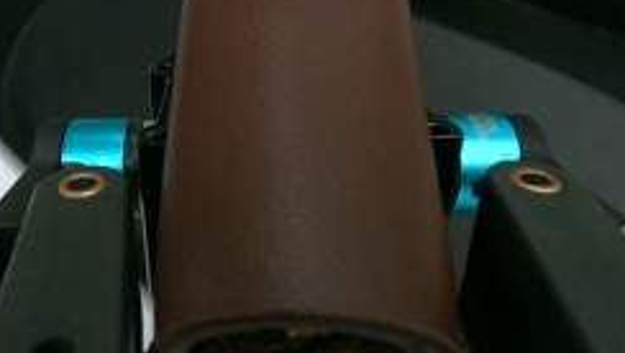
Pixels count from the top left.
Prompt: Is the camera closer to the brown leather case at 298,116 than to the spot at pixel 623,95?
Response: Yes

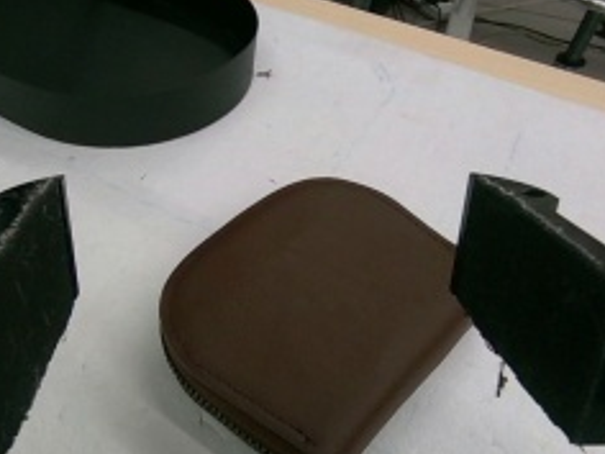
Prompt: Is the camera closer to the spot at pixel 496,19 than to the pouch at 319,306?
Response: No

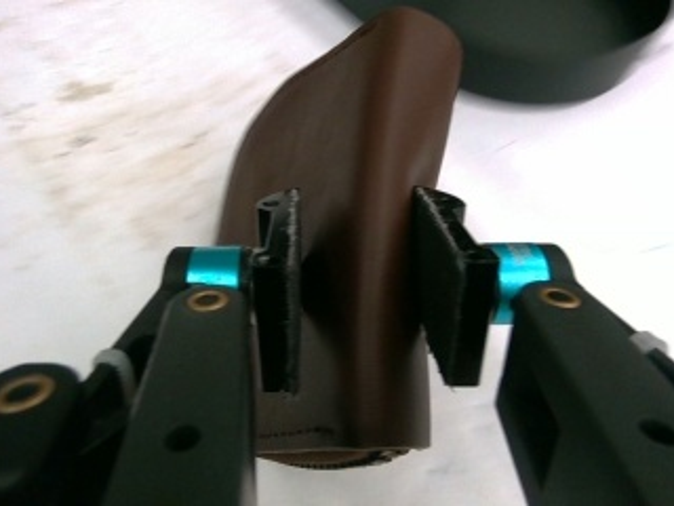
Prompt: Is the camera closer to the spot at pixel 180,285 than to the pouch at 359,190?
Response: Yes

